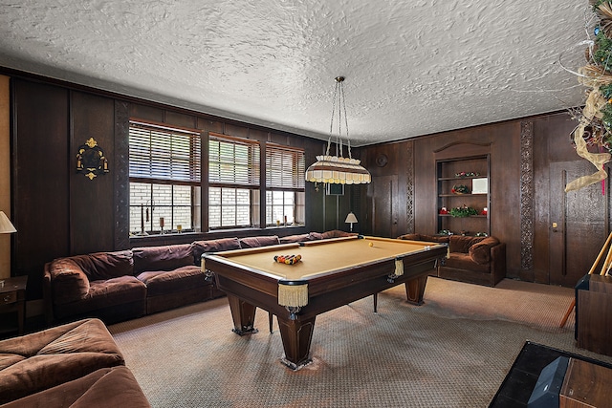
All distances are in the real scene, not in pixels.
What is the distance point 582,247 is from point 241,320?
17.9ft

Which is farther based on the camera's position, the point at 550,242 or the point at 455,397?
the point at 550,242

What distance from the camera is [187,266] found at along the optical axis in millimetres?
4426

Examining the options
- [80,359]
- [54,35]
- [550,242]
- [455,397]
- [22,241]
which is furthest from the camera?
[550,242]

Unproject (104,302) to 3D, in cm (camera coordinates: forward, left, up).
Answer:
(335, 229, -112)

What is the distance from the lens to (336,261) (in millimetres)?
2947

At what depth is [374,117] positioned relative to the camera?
527 centimetres

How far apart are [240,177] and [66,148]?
261 centimetres

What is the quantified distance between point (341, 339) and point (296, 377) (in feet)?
2.64

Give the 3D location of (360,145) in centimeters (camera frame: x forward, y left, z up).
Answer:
(786, -147, 156)

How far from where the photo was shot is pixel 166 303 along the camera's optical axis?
386 cm

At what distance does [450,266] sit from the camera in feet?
17.9

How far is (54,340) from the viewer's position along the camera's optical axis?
2.07 metres

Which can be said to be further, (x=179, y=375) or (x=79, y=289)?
(x=79, y=289)

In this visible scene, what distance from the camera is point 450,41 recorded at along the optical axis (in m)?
2.80

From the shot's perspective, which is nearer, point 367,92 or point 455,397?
point 455,397

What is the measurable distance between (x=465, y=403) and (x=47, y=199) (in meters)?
4.89

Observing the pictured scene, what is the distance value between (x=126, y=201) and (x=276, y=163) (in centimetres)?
291

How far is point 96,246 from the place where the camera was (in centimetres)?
406

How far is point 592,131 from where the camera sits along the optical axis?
2.05 metres

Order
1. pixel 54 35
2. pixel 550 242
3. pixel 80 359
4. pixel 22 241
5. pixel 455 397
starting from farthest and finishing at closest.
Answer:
pixel 550 242
pixel 22 241
pixel 54 35
pixel 455 397
pixel 80 359

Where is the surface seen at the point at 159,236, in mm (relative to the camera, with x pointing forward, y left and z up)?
(4621, 2306, -511)

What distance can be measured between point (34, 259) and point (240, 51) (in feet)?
11.6
